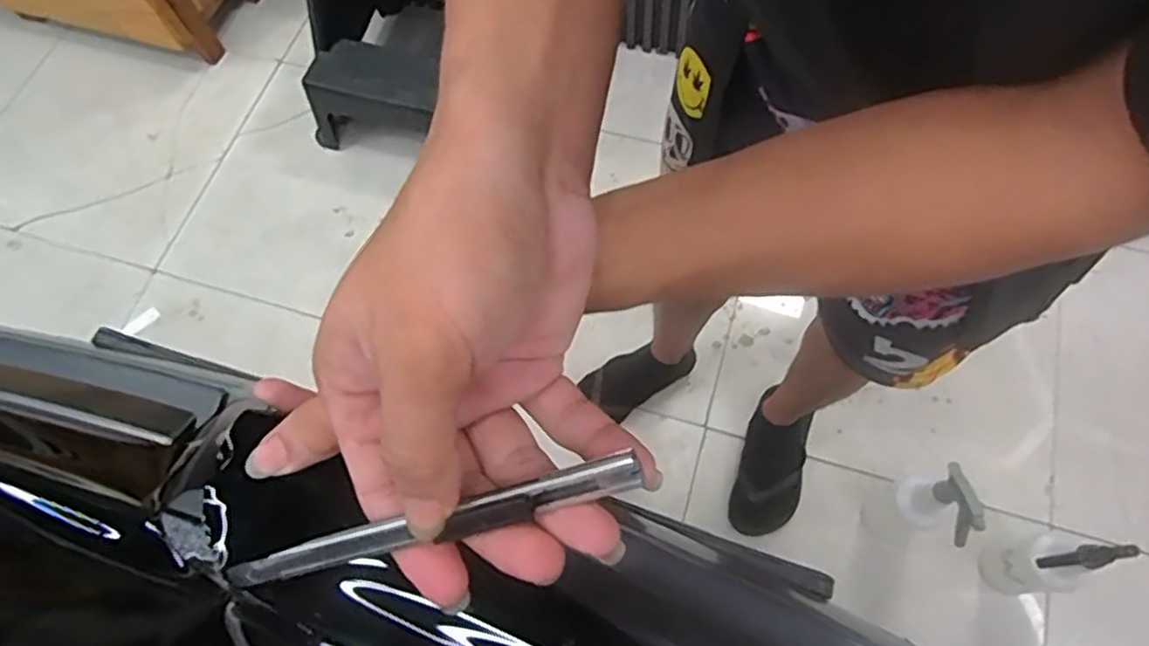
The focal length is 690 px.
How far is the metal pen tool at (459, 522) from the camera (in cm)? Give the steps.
Edge pixels: (231, 584), (642, 466)
Real size across the view: about 13.9 cm
Size in pixels = sqrt((642 - 231)^2 + (584 - 466)^2) = 428 px
Depth = focal length * real size / size in pixels = 690 * 13.9 / 428 = 22.4 cm
